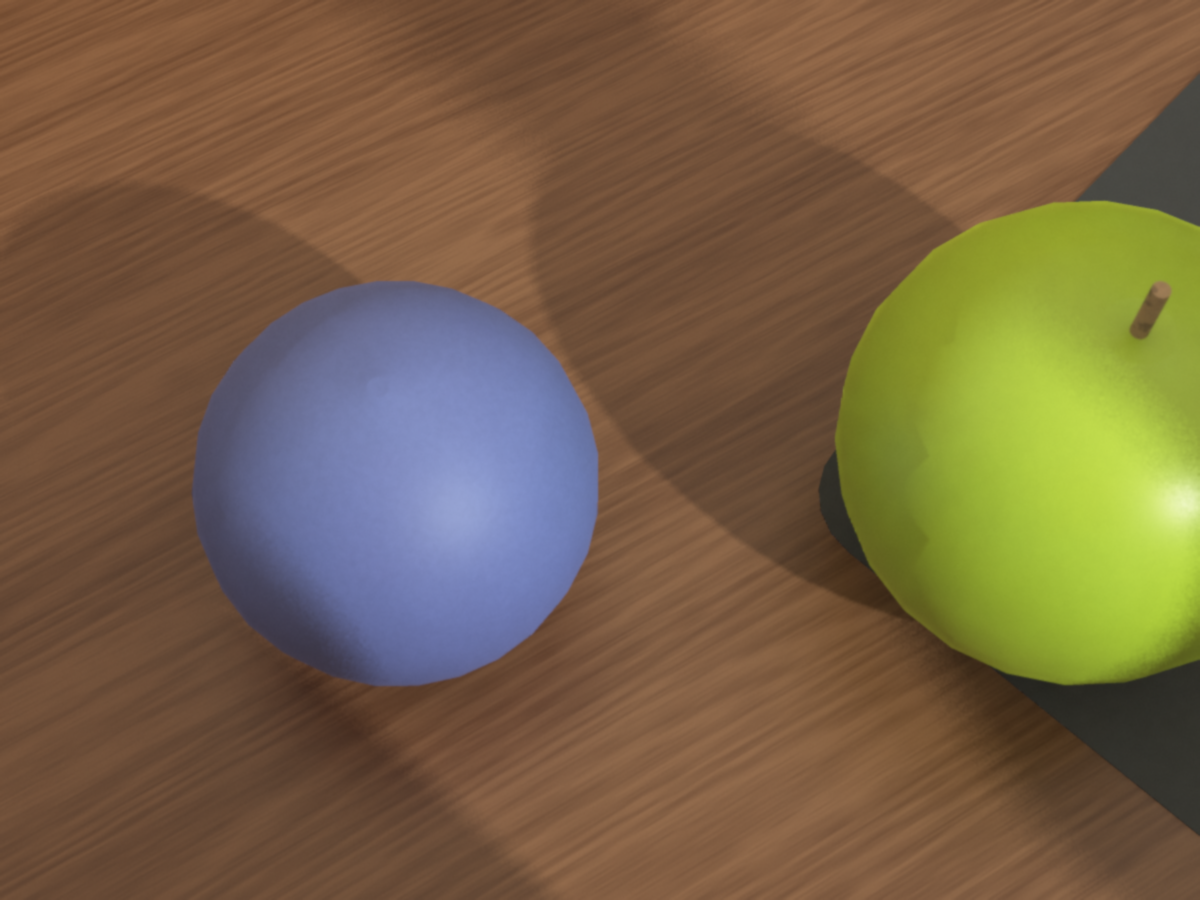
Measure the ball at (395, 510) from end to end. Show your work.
Real size ≈ 5.6 cm
Edges: (395, 281), (395, 685)
Size in the image = 685 − 281 = 404 px
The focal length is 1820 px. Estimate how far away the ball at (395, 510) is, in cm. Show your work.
Distance from the camera = focal length × real size ÷ size in the image = 1820 × 5.6 ÷ 404 = 25.2 cm
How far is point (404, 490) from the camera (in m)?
0.235
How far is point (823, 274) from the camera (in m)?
0.315
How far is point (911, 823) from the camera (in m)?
0.272
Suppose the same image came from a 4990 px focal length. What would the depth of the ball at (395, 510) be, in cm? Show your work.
Distance from the camera = focal length × real size ÷ size in the image = 4990 × 5.6 ÷ 404 = 69.2 cm
